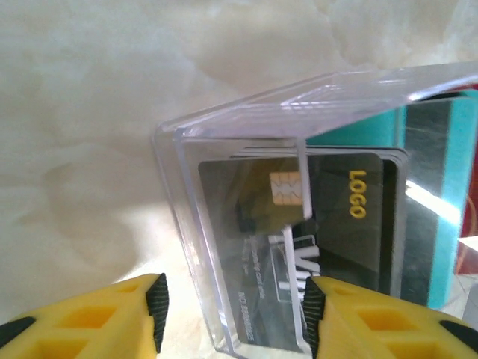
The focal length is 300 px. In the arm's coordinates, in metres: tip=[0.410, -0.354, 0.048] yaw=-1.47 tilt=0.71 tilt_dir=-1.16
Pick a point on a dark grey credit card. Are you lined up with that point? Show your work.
Dark grey credit card: pixel (343, 254)
Spot straight below the gripper: (192, 256)
Gap right in the image ≈ 0.029 m
Gap up in the image ≈ 0.010 m
Image right, in the arm's axes = (cos(yaw), sin(yaw)) = (cos(-1.47), sin(-1.47)) = (0.101, -0.995)
Image up, in the arm's axes = (-sin(yaw), cos(yaw)) = (0.995, 0.101)
Move = gap right · image right + gap up · image up = 0.029 · (0.101, -0.995) + 0.010 · (0.995, 0.101) = (0.013, -0.028) m
Goal = tip + move = (0.410, -0.354) + (0.013, -0.028) = (0.423, -0.382) m
Length of the move = √(0.013² + (-0.028)²) = 0.031 m
Lined up (within 0.02 m)? 0.031 ≥ 0.02, so no
